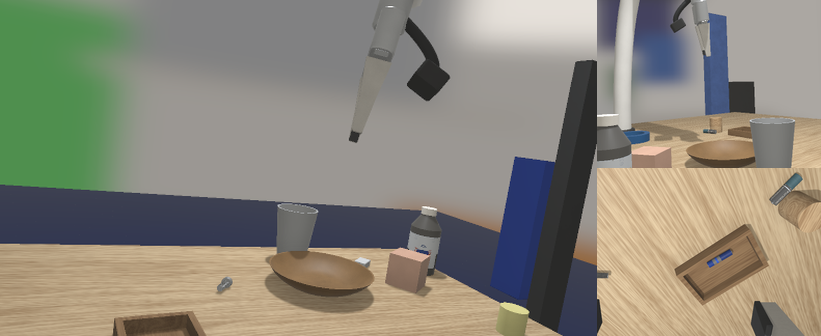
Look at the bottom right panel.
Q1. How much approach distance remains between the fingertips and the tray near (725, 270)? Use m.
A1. About 0.294 m along the axis.

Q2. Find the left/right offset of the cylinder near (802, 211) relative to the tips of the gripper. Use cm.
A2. 16.9 cm to the right, more or less.

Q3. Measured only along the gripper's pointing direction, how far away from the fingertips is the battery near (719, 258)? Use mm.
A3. 277 mm ahead.

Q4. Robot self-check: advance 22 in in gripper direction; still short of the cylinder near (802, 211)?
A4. No

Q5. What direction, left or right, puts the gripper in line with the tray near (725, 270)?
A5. Pretty sure it's right.

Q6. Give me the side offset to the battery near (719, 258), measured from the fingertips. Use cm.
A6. Approximately 6.9 cm to the right.

